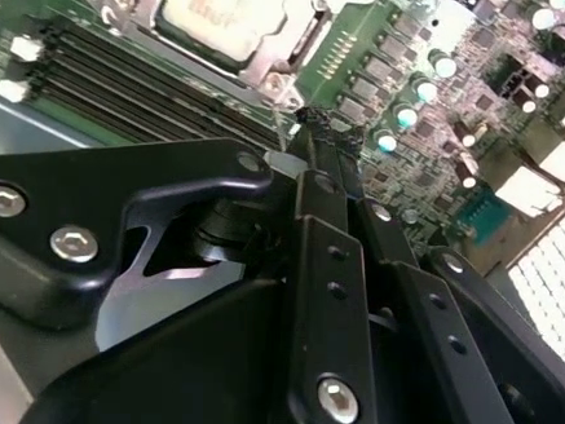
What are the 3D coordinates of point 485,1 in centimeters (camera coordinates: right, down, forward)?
(7.5, -7.7, 18.4)

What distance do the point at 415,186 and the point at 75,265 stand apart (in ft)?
0.668

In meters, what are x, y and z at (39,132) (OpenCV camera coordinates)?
(-0.107, -0.035, 0.224)

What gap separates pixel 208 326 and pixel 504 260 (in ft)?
0.636

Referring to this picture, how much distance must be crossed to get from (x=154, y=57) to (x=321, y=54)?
71 millimetres

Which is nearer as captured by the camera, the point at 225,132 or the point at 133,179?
the point at 133,179

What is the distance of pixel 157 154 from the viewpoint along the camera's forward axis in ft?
0.325

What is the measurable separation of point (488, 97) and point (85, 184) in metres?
0.191

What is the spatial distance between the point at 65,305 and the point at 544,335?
0.610ft

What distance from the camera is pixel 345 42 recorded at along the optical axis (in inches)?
8.30

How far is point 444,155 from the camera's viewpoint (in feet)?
0.787

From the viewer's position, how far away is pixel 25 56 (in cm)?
19.9

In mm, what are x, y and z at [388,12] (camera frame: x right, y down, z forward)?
(43, -81, 204)

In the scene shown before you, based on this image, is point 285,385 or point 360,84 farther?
point 360,84

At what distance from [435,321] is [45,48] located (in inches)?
7.36

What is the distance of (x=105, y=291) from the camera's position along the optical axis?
7.4cm

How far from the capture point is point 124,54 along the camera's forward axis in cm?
21.3

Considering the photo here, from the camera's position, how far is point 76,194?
0.081 meters

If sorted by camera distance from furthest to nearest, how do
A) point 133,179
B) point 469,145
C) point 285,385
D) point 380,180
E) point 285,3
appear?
point 380,180 → point 469,145 → point 285,3 → point 133,179 → point 285,385

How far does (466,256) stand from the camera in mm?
257

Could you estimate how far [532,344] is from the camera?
0.100m

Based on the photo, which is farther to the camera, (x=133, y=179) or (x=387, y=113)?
(x=387, y=113)

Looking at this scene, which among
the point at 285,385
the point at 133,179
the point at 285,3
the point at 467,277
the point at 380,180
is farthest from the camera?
the point at 380,180
